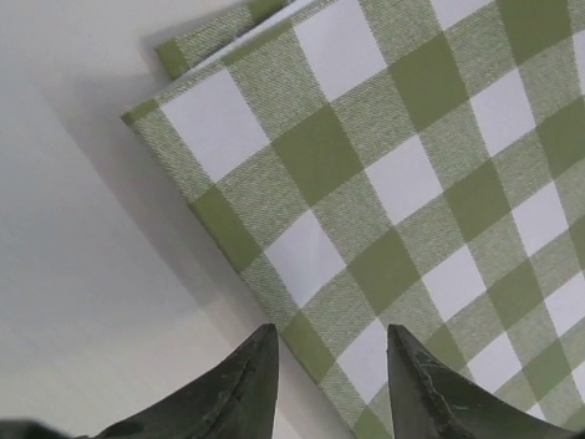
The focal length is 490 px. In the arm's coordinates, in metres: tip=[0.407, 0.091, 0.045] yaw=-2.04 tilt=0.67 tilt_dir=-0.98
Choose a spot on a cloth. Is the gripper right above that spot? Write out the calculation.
Cloth: pixel (486, 163)
Spot straight below the gripper: (302, 305)
Error right in the picture: about 0.076 m
Error up in the picture: about 0.047 m
Picture right, in the arm's axes = (cos(yaw), sin(yaw)) = (cos(-2.04), sin(-2.04)) = (-0.452, -0.892)
Picture up, in the arm's axes = (-sin(yaw), cos(yaw)) = (0.892, -0.452)
Move = error right * picture right + error up * picture up = 0.076 * (-0.452, -0.892) + 0.047 * (0.892, -0.452) = (0.008, -0.089) m
Target = tip + move = (0.407, 0.091) + (0.008, -0.089) = (0.415, 0.002) m
Distance to move = sqrt(0.008^2 + (-0.089)^2) = 0.089 m
Lined up (within 0.02 m)? 0.089 >= 0.02, so no
